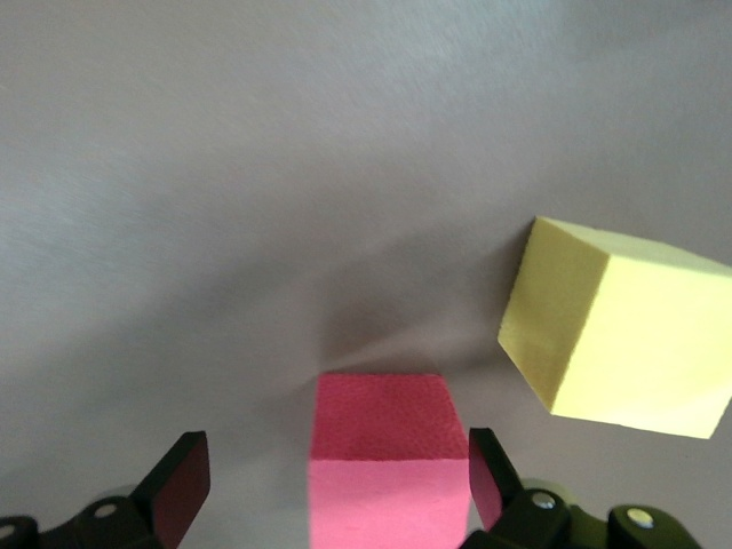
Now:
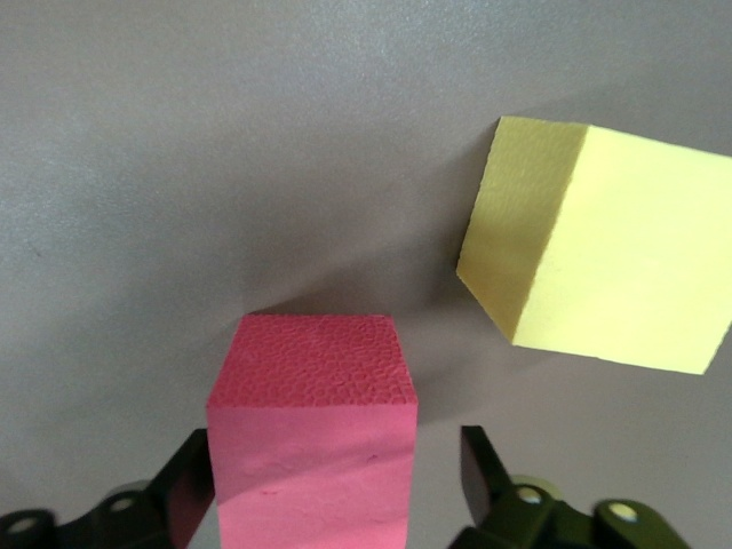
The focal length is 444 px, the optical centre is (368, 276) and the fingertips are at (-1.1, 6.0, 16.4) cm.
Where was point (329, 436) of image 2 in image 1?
[403, 484]
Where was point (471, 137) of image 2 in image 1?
[511, 232]
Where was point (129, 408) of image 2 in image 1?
[220, 450]
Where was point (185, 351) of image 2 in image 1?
[269, 403]
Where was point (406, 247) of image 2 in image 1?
[456, 319]
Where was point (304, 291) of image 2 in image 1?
[370, 354]
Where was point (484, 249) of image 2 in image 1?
[524, 330]
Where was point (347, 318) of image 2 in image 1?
[405, 378]
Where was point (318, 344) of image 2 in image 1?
[386, 403]
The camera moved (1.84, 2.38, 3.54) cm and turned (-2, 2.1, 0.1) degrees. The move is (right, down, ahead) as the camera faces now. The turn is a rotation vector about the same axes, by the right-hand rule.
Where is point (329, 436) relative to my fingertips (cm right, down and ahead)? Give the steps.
Same point in image 1: (403, 484)
Lens distortion: small
Corrected for the turn = (403, 484) rotated by (2, -2.1, -0.1) degrees = (387, 465)
Shift in x = 387 - 329 = 58 px
Pixels from centre = 387 - 368 = 19 px
Depth = (focal length * move right - pixels from centre * move ahead) / shift = (444 * 1.84 - 19 * 3.54) / 58 = (816.96 - 67.26) / 58 = 749.7 / 58 = 12.9 cm
Right of the camera = (x - centre x) * depth / focal length = (329 - 368) * 12.9 / 444 = -1.1 cm
Down from the camera = (y - centre y) * depth / focal length = (436 - 276) * 12.9 / 444 = 4.6 cm
From the fingertips = (right, down, depth) - fingertips = (-1.1, 4.6, 12.9) - (-1.1, 6.0, 16.4) = (0.0, -1.4, -3.5) cm
Would the fingertips close on that exact spot? maybe
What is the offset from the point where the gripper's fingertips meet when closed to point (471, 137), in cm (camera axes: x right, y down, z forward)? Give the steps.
Same point in image 1: (511, 232)
Lens distortion: small
Corrected for the turn = (511, 232) rotated by (2, -2.1, -0.1) degrees = (494, 217)
Shift in y = 217 - 137 = 80 px
Pixels from centre = 217 - 276 = -59 px
Depth = (focal length * move down - pixels from centre * move ahead) / shift = (444 * 2.38 - (-59) * 3.54) / 80 = (1056.72 - (-208.86)) / 80 = 1265.58 / 80 = 15.8 cm
Right of the camera = (x - centre x) * depth / focal length = (471 - 368) * 15.8 / 444 = 3.7 cm
Down from the camera = (y - centre y) * depth / focal length = (137 - 276) * 15.8 / 444 = -4.9 cm
From the fingertips = (right, down, depth) - fingertips = (3.7, -4.9, 15.8) - (-1.1, 6.0, 16.4) = (4.8, -10.9, -0.6) cm
Would the fingertips close on that exact spot? no
